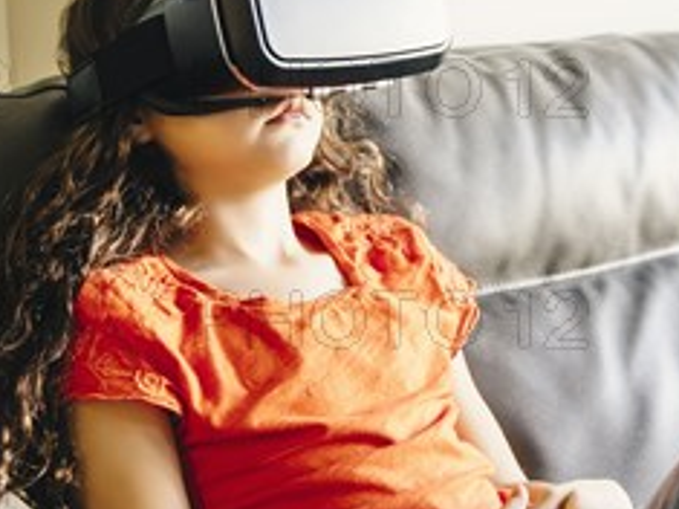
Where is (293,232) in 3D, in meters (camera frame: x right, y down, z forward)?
(-0.04, -0.02, 1.17)

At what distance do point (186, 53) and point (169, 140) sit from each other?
0.65ft

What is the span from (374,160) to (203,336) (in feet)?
0.92

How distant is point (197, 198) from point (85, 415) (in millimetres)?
215

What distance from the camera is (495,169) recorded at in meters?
1.28

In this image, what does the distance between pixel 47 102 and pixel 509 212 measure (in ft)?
1.45

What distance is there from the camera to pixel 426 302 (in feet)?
3.76

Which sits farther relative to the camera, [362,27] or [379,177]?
[379,177]

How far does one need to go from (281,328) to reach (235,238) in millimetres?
106

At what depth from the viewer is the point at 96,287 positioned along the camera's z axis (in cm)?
99

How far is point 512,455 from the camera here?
118 centimetres

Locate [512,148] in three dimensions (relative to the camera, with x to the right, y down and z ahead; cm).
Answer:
(17, -10, 129)

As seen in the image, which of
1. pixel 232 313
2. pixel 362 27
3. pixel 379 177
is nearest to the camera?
pixel 362 27

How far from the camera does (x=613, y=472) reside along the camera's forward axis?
47.9 inches

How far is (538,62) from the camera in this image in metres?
1.38

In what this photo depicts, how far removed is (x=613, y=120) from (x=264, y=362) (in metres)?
0.53

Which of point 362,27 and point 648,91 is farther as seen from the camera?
point 648,91

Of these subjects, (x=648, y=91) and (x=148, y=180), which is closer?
(x=148, y=180)

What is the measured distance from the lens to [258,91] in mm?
895

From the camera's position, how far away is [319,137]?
1142 millimetres

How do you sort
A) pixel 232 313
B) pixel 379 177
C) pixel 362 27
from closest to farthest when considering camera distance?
pixel 362 27
pixel 232 313
pixel 379 177

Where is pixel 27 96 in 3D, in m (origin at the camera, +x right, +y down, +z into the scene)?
(-0.25, -0.13, 1.11)

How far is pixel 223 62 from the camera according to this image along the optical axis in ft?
2.89
